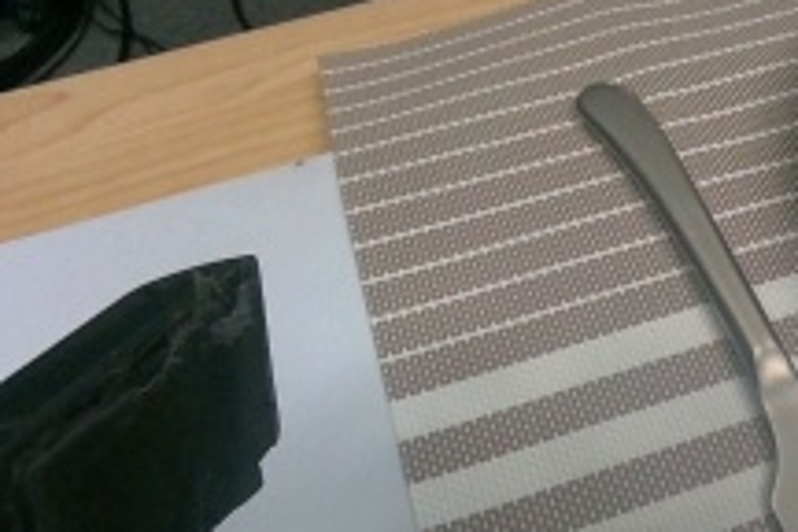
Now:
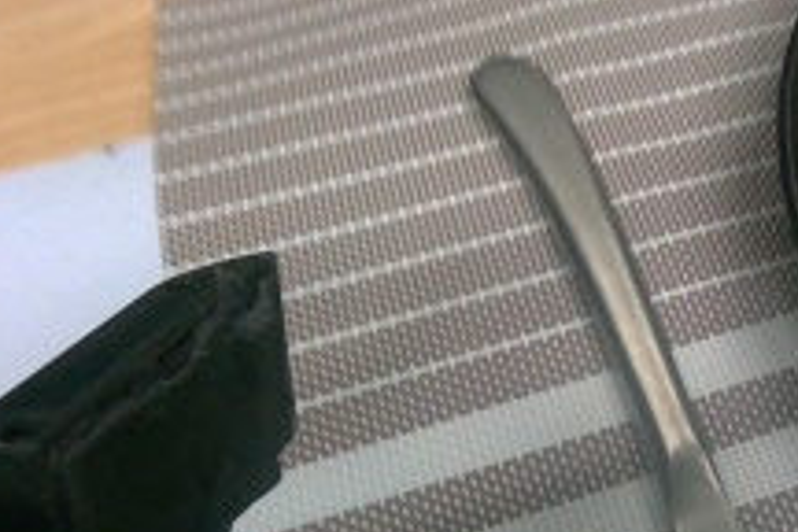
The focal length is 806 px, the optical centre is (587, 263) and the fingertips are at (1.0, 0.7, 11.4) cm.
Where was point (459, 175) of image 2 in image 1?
[573, 171]
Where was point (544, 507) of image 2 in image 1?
[661, 401]
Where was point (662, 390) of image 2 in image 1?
[748, 315]
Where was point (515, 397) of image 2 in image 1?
[631, 324]
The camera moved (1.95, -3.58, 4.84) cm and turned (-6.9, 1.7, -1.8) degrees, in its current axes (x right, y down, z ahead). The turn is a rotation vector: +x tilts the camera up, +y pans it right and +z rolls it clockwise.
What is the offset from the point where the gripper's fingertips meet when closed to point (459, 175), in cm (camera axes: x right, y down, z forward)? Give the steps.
Match in image 1: (573, 171)
Lens distortion: small
With the camera's turn undone = (573, 171) rotated by (6.9, -1.7, 1.8) degrees = (553, 70)
Shift in y = 70 − 175 = -105 px
Pixels from centre = 70 − 263 = -193 px
Depth = (focal length × move down − pixels from centre × move ahead) ÷ shift = (806 × (-3.58) − (-193) × 4.84) ÷ (-105) = (-2885.48 − (-934.12)) ÷ (-105) = -1951.36 ÷ (-105) = 18.6 cm
Right of the camera = (x − centre x) × depth ÷ focal length = (459 − 587) × 18.6 ÷ 806 = -3.0 cm
Down from the camera = (y − centre y) × depth ÷ focal length = (175 − 263) × 18.6 ÷ 806 = -2.0 cm
From the fingertips = (right, down, depth) − fingertips = (-3.0, -2.0, 18.6) − (1.0, 0.7, 11.4) = (-4.0, -2.7, 7.2) cm
If I closed now, would that point be between the fingertips? no
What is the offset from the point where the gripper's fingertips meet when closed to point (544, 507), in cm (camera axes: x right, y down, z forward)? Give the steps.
Match in image 1: (661, 401)
Lens distortion: small
With the camera's turn undone = (661, 401) rotated by (6.9, -1.7, 1.8) degrees = (633, 304)
Shift in y = 304 − 507 = -203 px
Pixels from centre = 304 − 263 = 41 px
Depth = (focal length × move down − pixels from centre × move ahead) ÷ shift = (806 × (-3.58) − 41 × 4.84) ÷ (-203) = (-2885.48 − 198.44) ÷ (-203) = -3083.92 ÷ (-203) = 15.2 cm
Right of the camera = (x − centre x) × depth ÷ focal length = (544 − 587) × 15.2 ÷ 806 = -0.8 cm
Down from the camera = (y − centre y) × depth ÷ focal length = (507 − 263) × 15.2 ÷ 806 = 4.6 cm
From the fingertips = (right, down, depth) − fingertips = (-0.8, 4.6, 15.2) − (1.0, 0.7, 11.4) = (-1.8, 3.9, 3.8) cm
If I closed now, would that point be between the fingertips? no
